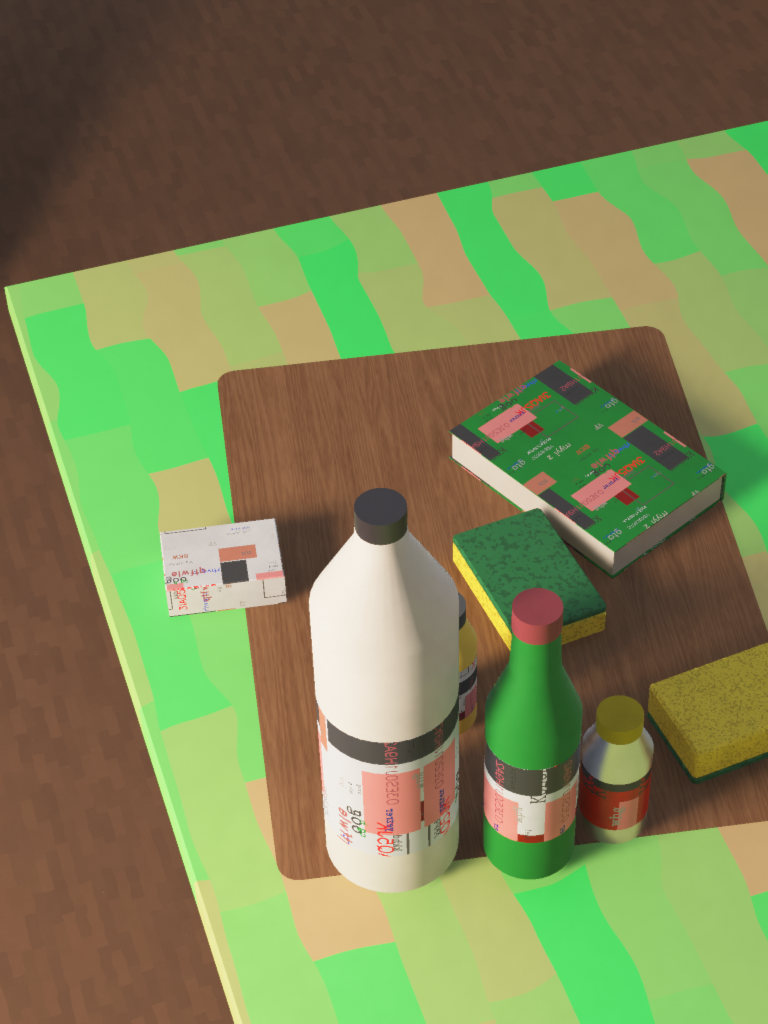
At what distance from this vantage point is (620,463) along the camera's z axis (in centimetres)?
165.1

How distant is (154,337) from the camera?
181.1 centimetres

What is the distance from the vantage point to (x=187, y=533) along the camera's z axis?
1.609m

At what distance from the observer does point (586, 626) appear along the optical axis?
1.557m

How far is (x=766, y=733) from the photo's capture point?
146.4 centimetres

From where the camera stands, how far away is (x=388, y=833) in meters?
1.370

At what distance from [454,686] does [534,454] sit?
385 millimetres

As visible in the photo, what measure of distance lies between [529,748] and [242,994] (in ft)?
0.790

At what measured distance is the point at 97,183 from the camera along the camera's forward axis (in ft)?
11.493

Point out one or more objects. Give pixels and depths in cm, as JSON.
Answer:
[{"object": "sponge", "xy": [523, 565], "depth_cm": 158.2}, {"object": "bottle", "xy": [615, 772], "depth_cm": 138.6}]

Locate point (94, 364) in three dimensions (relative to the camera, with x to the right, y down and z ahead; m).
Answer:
(-0.237, -0.121, 1.789)

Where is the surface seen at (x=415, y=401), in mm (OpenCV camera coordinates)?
(25, -88, 1748)

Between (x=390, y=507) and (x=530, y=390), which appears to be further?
(x=530, y=390)

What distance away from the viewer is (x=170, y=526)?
1656 mm

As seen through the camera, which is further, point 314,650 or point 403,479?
point 403,479

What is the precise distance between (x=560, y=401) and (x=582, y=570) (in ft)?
0.585

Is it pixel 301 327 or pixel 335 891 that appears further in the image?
pixel 301 327

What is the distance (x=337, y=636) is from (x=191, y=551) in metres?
0.361
